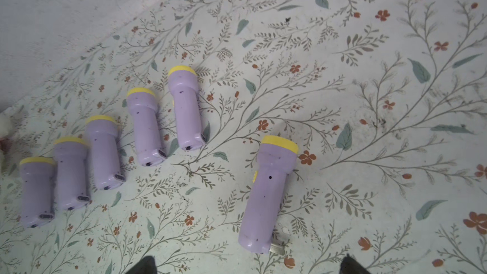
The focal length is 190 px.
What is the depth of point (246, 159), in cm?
26.3
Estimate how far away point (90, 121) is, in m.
0.324
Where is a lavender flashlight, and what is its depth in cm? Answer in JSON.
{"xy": [277, 151], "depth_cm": 20.4}
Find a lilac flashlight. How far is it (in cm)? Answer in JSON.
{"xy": [102, 128], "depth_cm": 32.5}
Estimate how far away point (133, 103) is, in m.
0.303
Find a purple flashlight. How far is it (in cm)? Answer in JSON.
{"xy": [182, 75], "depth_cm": 28.5}
